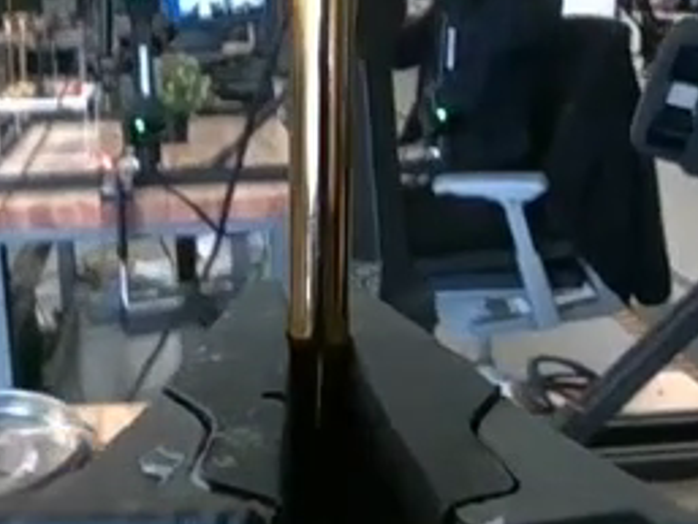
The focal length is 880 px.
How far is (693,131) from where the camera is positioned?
1.343 ft

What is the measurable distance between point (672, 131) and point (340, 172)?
35.7 centimetres

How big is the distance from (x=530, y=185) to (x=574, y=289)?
10.71 inches

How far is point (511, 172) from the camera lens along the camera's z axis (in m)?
2.11

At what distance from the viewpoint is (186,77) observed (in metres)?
2.15

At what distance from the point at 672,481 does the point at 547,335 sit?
4.923 feet

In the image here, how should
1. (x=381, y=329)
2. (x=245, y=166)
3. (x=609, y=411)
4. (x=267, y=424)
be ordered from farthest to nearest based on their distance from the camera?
(x=245, y=166)
(x=609, y=411)
(x=381, y=329)
(x=267, y=424)

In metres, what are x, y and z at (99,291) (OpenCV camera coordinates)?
(-0.854, 0.104, 2.937)

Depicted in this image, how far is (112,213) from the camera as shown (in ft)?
5.34

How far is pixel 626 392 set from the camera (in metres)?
0.72

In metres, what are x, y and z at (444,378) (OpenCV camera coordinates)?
(0.008, 0.010, 0.081)

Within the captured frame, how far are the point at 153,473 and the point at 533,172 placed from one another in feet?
6.82

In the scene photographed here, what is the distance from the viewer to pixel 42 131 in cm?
210.0

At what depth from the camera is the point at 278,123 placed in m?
2.21

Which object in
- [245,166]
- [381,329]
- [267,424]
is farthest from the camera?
[245,166]

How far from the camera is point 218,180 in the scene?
5.704 ft

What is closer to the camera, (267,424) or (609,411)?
(267,424)

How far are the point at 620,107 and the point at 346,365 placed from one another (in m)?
2.10

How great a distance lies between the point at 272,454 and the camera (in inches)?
2.58

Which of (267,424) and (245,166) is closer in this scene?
(267,424)

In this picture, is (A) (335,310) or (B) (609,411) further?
(B) (609,411)

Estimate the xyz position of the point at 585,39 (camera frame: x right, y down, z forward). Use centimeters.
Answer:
(53.6, -51.5, 208.3)
